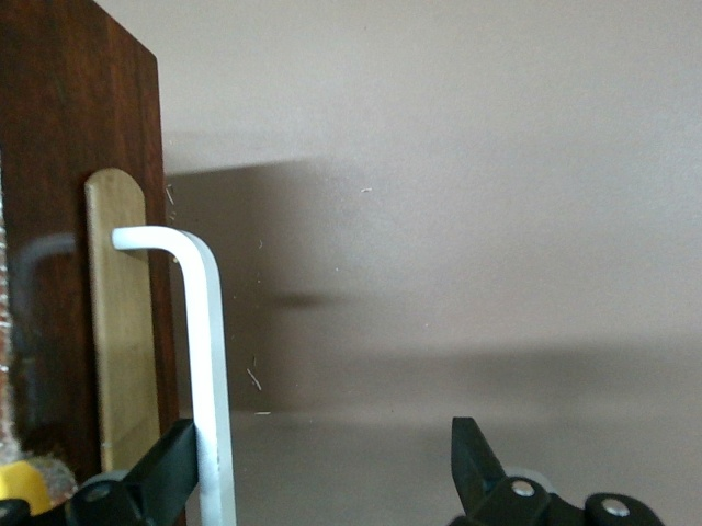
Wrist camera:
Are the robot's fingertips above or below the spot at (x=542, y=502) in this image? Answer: In the image, the robot's fingertips are above the spot at (x=542, y=502).
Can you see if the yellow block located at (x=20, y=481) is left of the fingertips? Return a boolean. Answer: true
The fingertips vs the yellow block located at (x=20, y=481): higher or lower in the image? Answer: In the image, the fingertips appear higher than the yellow block located at (x=20, y=481).
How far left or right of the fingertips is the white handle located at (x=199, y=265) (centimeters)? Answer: It comes to 4.2 cm to the left.
